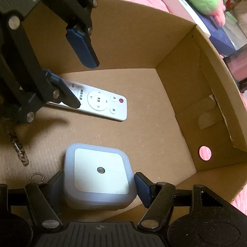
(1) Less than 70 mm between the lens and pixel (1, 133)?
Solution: no
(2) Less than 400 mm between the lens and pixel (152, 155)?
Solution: yes
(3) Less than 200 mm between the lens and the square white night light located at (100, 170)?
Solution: yes
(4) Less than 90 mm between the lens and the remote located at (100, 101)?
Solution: no
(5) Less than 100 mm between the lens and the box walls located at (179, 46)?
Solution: no
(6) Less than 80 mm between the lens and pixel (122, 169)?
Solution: no
